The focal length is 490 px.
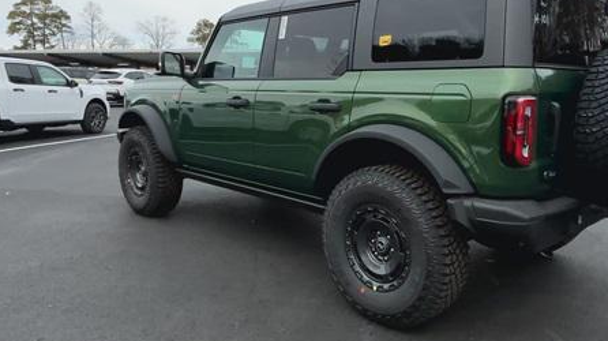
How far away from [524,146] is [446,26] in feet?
2.51

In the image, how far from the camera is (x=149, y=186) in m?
4.61

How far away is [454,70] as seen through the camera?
2.43 metres

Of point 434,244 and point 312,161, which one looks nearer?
point 434,244

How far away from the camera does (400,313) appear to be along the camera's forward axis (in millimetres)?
2570

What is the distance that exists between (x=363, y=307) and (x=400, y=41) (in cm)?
150

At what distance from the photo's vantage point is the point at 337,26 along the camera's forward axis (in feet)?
10.3

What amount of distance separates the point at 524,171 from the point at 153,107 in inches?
134

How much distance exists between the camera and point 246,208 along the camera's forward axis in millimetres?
5293

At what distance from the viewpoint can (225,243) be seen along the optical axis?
4125mm

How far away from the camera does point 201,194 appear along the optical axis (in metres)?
5.91

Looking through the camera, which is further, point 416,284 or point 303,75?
point 303,75

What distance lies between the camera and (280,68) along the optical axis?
347 cm

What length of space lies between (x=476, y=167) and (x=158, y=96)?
3.16 meters

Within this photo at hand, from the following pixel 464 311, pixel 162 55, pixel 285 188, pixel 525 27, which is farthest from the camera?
pixel 162 55

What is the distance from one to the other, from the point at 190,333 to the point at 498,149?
1820 mm

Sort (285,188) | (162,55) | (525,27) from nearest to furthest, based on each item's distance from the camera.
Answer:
(525,27) < (285,188) < (162,55)

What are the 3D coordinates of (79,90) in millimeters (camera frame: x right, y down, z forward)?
(-5083, -1827, 11467)

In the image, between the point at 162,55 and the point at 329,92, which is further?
the point at 162,55

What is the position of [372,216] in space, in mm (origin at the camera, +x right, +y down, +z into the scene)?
(389, 255, 2759)

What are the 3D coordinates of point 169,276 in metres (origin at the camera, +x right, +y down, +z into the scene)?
(-0.90, 0.71, 3.43)

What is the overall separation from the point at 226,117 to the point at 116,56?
2208 inches

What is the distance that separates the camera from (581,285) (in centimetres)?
316
